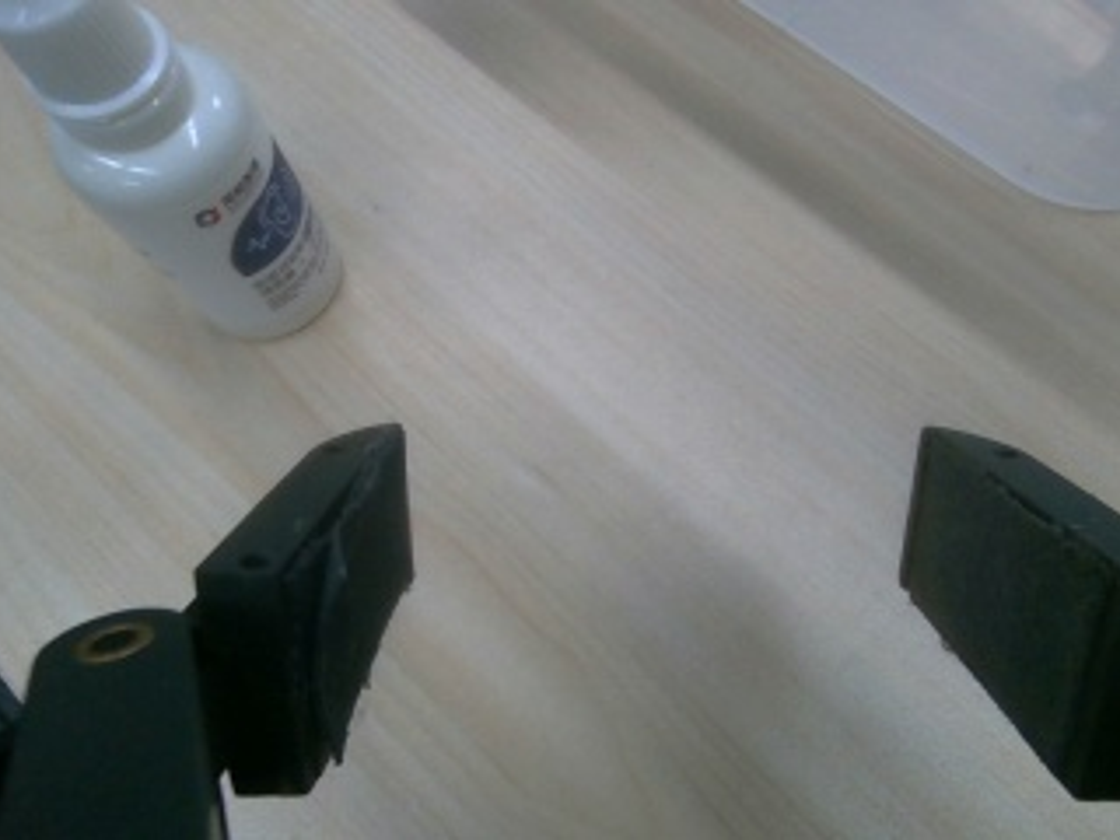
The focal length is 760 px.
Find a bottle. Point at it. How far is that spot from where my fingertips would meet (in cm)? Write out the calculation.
Where the fingertips would meet: pixel (646, 464), depth ≈ 11.2 cm
Bottle: pixel (183, 180), depth ≈ 11.2 cm
Ahead = object depth − fingertip depth = 11.2 − 11.2 = 0.0 cm
Right of the fingertips ≈ -6.9 cm
Down from the fingertips ≈ -4.2 cm
Distance = √(ahead² + right² + down²) = √(0.0² + (-6.9)² + (-4.2)²) = 8.1 cm
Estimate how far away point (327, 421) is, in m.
0.151
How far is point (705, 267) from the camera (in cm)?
16.1
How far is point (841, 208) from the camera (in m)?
0.165
